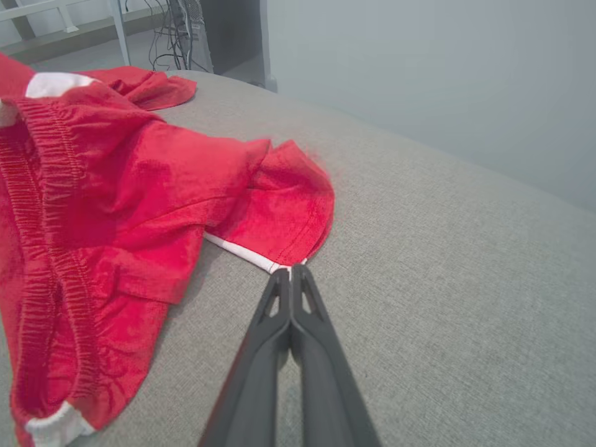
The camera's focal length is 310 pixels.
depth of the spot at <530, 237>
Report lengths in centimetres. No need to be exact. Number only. 26
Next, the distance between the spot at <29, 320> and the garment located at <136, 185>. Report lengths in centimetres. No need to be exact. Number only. 9
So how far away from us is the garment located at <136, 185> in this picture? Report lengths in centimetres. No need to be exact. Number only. 19
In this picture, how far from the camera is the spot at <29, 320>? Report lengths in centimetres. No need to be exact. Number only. 15
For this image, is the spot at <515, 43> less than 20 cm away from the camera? No
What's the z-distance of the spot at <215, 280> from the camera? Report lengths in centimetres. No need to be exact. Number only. 21
